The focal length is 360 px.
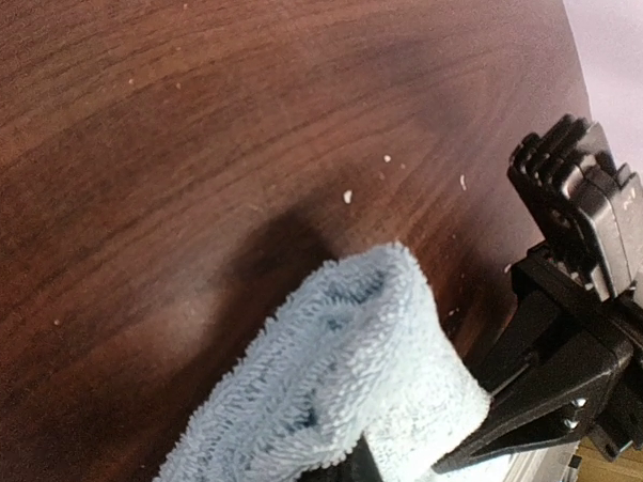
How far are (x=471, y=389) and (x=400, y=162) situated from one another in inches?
3.22

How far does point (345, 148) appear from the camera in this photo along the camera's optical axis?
0.333 ft

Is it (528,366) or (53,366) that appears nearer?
(53,366)

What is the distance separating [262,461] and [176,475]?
2.5 centimetres

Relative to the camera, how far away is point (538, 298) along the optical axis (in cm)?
13.3

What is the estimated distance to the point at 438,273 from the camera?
5.30 inches

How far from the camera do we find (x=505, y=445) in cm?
12.2

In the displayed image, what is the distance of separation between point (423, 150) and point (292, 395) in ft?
0.314

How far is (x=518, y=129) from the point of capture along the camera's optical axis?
0.608 feet

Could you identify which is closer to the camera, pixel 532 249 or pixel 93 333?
pixel 93 333

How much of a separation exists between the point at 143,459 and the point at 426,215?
0.118 metres

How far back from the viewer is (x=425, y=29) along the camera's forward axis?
0.409 feet

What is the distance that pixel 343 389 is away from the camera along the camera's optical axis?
0.213ft

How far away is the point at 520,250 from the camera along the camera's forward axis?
192 millimetres

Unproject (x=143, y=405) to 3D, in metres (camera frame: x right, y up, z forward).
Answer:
(-0.041, -0.037, 0.069)

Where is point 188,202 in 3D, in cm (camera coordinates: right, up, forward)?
(-2.9, 0.8, 7.4)

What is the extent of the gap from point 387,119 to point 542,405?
115 millimetres

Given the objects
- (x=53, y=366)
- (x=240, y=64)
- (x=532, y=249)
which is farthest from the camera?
(x=532, y=249)

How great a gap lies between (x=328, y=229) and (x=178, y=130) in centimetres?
4.8

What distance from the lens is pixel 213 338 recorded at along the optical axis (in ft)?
0.260

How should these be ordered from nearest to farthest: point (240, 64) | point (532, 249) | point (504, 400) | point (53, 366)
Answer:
point (53, 366) → point (240, 64) → point (504, 400) → point (532, 249)

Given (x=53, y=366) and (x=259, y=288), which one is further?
(x=259, y=288)

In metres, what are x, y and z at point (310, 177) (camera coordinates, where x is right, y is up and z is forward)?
(-0.003, 0.017, 0.094)
